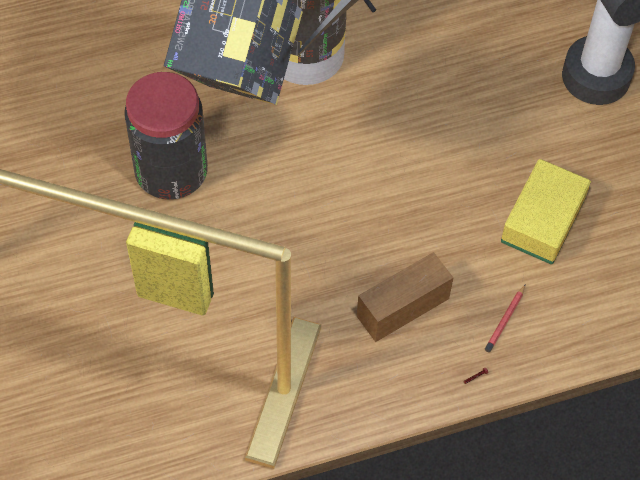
The distance between the lens and the pencil at column 504, row 320 is 1.53 m.
The distance between the lens and the sponge at column 170, row 268 is 1.27 m.
The distance between the lens and the spot at pixel column 315, row 25 is 1.59 m.
The distance between the lens and the block at column 404, row 296 is 1.50 m.
The distance between the lens and the spot at pixel column 329, row 58 is 1.65 m.
The distance between the lens and the spot at pixel column 256, row 373 is 1.51 m.
